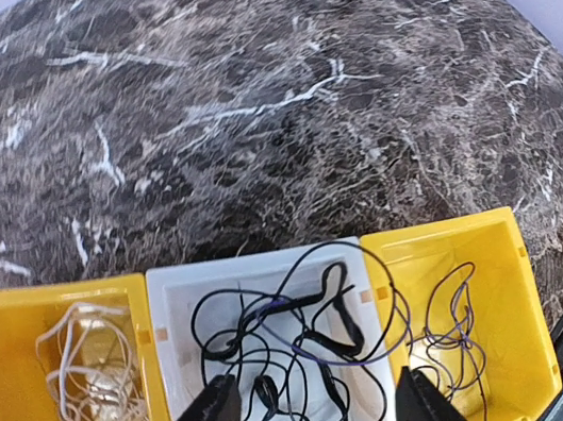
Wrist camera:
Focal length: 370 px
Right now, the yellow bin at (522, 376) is twenty-one centimetres from the gripper tips.
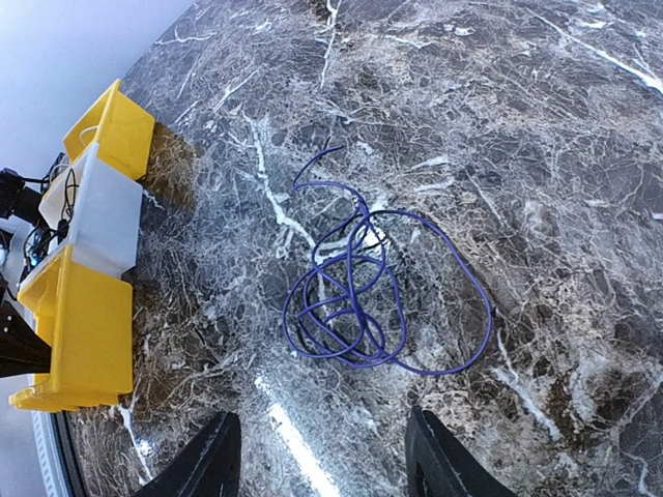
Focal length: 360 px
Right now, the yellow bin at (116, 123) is thirty-nine centimetres from the gripper tips.
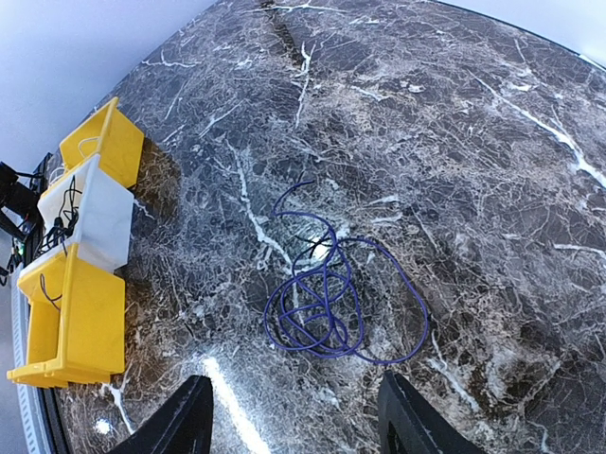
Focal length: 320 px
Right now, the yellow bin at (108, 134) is thirty-nine centimetres from the gripper tips.
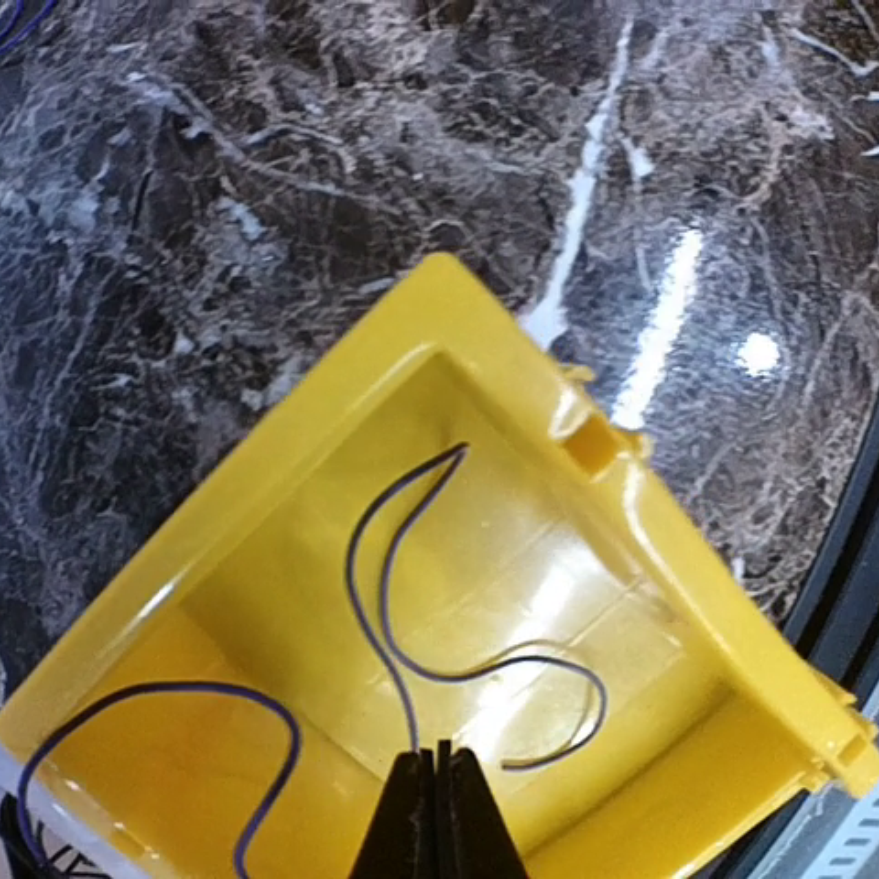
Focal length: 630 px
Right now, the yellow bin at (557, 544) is eight centimetres from the gripper tips.
